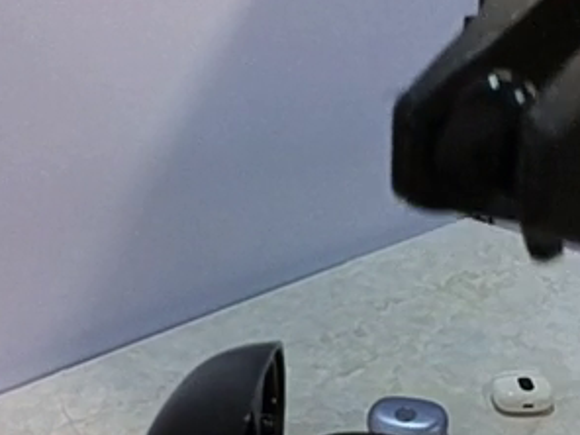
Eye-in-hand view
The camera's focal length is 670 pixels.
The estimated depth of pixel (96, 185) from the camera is 62 cm.
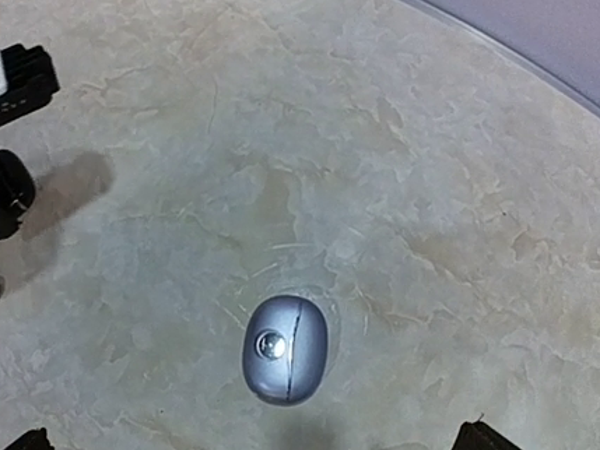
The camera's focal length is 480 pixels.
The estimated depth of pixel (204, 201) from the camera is 32 cm.
